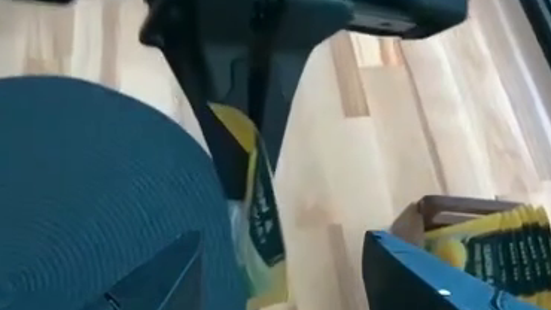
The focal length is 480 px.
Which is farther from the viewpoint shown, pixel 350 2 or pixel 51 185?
pixel 51 185

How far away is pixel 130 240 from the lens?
36.2 centimetres

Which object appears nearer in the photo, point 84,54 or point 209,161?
point 209,161

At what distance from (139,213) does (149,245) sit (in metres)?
0.03

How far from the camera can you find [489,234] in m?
0.32

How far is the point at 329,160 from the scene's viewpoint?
41.1 cm

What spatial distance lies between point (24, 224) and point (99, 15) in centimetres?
21.6

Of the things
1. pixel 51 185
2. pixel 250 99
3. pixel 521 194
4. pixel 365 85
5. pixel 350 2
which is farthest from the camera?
pixel 365 85

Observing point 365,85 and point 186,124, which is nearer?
point 186,124

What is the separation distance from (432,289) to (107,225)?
1.081 ft

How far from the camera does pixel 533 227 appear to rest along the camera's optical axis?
0.31m

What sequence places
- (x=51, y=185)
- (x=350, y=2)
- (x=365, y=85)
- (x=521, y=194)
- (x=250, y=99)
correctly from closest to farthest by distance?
(x=250, y=99) → (x=350, y=2) → (x=51, y=185) → (x=521, y=194) → (x=365, y=85)

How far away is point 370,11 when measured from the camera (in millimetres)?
209

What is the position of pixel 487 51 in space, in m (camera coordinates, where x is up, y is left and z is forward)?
(0.099, -0.203, 0.479)

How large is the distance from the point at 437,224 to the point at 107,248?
0.24 meters

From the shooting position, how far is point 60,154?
390 millimetres

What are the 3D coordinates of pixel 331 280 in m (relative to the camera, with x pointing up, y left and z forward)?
(-0.095, -0.041, 0.364)

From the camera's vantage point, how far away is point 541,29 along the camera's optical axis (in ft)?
1.59

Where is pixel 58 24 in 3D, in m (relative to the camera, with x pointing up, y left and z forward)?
(0.125, 0.208, 0.455)

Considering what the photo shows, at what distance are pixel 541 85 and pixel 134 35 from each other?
384 millimetres

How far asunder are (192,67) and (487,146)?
324 millimetres

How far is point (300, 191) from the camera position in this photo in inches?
15.58

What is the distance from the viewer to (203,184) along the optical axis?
0.39m
